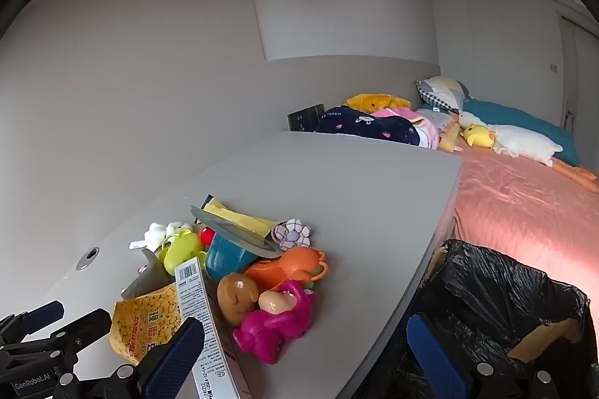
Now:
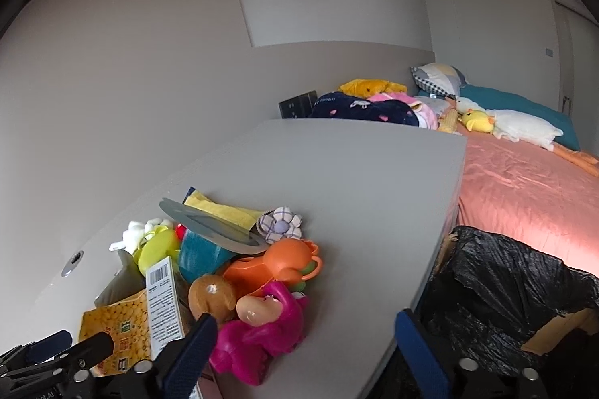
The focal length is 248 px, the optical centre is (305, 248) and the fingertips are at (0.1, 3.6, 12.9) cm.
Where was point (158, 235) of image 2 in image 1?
[182, 237]
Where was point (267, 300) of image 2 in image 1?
[284, 294]
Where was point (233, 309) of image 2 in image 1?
[256, 301]
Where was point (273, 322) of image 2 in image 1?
[289, 311]
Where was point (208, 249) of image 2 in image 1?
[234, 252]
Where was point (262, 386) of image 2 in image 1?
[276, 365]
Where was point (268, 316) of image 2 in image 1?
[285, 307]
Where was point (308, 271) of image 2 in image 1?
[316, 273]
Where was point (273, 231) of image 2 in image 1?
[286, 240]
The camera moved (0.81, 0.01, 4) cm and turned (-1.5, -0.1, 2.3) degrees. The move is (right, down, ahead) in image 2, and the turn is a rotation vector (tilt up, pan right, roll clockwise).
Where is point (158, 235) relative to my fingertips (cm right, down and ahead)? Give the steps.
Match in image 1: (182, 237)
Lens distortion: too large to triangulate
Depth ≈ 21.3 cm
Right of the camera ≈ -14.6 cm
Down from the camera ≈ -1.4 cm
From the fingertips = (right, down, depth) - fingertips = (-14.6, -1.4, 21.3) - (0.1, 3.6, 12.9) = (-14.7, -5.0, 8.4) cm
Would closing now pinch that exact spot? no
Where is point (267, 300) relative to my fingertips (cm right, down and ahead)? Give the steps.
Match in image 1: (284, 294)
Lens distortion: small
Without the rotation = (284, 294) rotated by (1.5, 0.1, -2.3) degrees = (286, 288)
Disparity in x = 286 - 267 = 19 px
Pixels from centre = 286 - 305 = -19 px
Depth = (focal length · move right - pixels from centre · move ahead) / disparity = (248 · 0.81 - (-19) · 4) / 19 = (200.88 - (-76)) / 19 = 276.88 / 19 = 14.6 cm
Right of the camera = (x - centre x) · depth / focal length = (267 - 305) · 14.6 / 248 = -2.2 cm
Down from the camera = (y - centre y) · depth / focal length = (300 - 248) · 14.6 / 248 = 3.1 cm
From the fingertips = (right, down, depth) - fingertips = (-2.2, 3.1, 14.6) - (0.1, 3.6, 12.9) = (-2.3, -0.5, 1.7) cm
Would closing now pinch that exact spot? no
